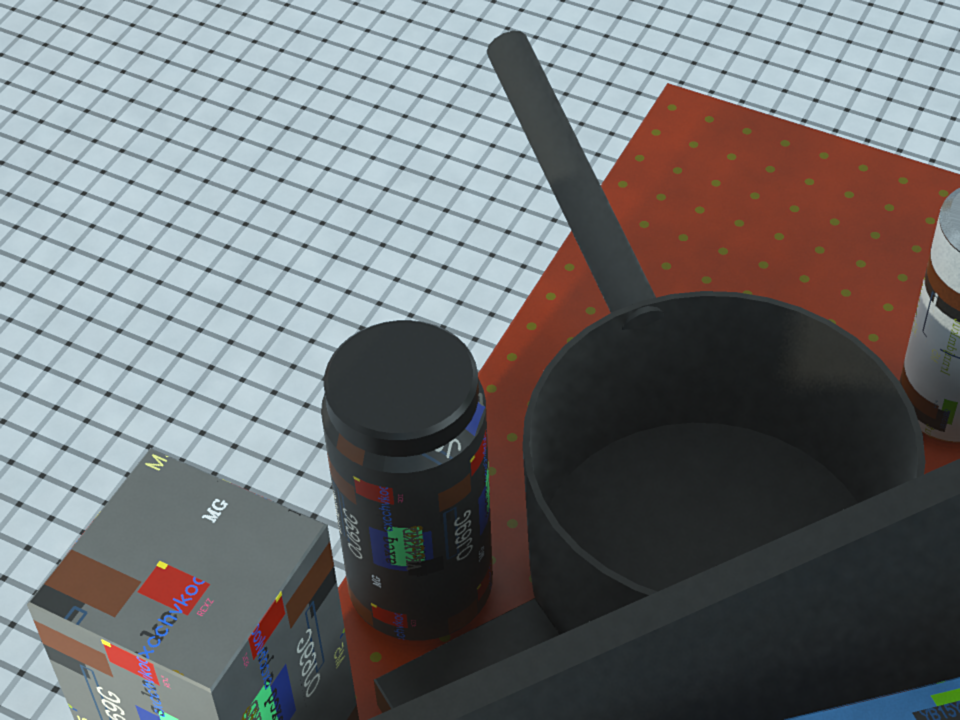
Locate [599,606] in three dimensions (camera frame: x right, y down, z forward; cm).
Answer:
(5.0, 10.2, 75.3)

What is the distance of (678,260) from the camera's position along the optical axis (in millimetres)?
968

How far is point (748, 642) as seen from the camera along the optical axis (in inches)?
26.35

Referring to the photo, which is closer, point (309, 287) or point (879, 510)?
point (879, 510)

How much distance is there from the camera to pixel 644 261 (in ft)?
3.177

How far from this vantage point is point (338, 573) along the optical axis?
5.668 feet

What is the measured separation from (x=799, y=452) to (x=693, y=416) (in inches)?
2.12

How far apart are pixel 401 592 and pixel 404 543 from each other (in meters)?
0.039

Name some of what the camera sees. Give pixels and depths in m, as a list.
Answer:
- pot (682, 409): 0.884 m

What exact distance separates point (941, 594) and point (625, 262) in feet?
0.700

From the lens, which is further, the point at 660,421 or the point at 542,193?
the point at 542,193

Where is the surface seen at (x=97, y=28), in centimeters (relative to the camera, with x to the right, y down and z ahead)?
(-47.4, -41.1, 224.8)

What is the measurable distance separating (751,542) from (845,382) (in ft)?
0.287

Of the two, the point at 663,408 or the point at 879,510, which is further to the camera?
the point at 663,408

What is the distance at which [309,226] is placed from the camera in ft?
6.631

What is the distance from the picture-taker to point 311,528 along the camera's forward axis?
59.7 centimetres

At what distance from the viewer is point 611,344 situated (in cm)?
83.0

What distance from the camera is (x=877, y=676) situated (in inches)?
29.49
